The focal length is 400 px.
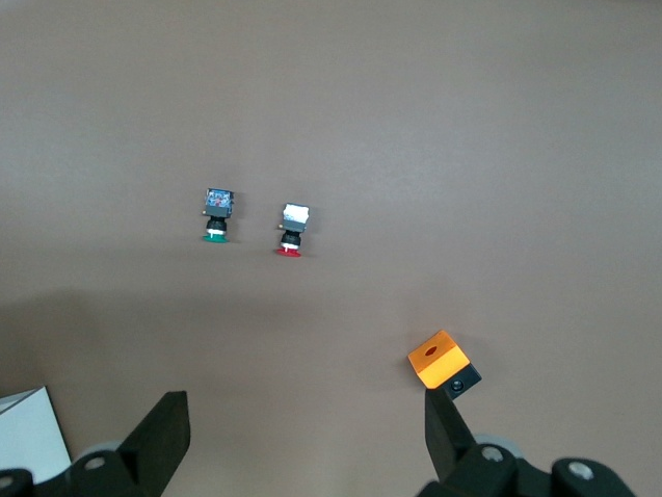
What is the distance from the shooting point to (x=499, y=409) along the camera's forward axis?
0.663 metres

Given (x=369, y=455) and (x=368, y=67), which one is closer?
(x=368, y=67)

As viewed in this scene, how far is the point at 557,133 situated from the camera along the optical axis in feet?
1.999

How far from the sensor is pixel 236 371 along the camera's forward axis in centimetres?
65.3

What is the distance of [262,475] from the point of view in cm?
67.7

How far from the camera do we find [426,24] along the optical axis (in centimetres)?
59.0

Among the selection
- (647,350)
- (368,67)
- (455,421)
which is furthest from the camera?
(647,350)

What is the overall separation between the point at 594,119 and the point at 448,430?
662mm

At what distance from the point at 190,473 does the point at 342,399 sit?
0.947ft

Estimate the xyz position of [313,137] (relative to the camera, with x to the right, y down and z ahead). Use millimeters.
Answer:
(-27, -167, 609)

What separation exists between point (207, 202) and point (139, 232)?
5.04 inches

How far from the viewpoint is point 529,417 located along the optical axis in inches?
26.18

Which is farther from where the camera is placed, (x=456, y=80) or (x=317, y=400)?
(x=317, y=400)

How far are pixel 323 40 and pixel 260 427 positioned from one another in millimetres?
620

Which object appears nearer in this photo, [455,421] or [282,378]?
[455,421]

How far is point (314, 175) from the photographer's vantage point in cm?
61.6

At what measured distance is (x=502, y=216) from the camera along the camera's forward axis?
62.4 cm

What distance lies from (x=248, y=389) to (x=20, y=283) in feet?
1.308

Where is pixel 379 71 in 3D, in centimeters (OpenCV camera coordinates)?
(7.3, -26.4, 59.8)

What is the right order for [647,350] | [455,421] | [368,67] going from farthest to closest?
[647,350], [368,67], [455,421]

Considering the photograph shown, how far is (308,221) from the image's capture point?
62.4 centimetres

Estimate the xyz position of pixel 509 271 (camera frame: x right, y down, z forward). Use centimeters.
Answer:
(28.4, 3.7, 63.5)

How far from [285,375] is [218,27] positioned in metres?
0.544
